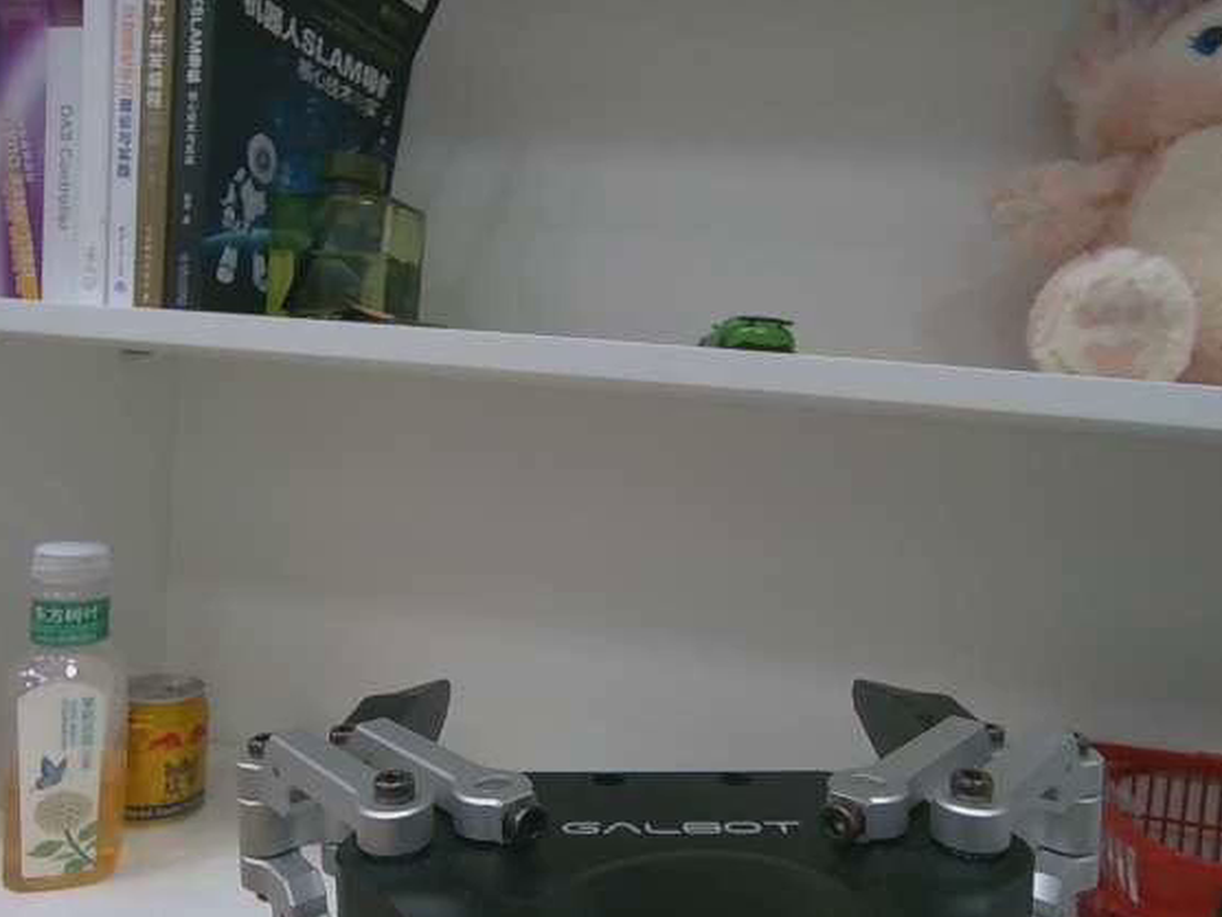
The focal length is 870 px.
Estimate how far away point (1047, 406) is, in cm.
37.1
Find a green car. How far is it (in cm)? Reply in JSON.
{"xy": [749, 334], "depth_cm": 44.3}
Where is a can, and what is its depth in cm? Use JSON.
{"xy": [163, 746], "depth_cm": 58.9}
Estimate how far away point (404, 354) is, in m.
0.425
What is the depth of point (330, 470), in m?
0.696
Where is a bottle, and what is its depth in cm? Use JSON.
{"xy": [58, 718], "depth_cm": 49.3}
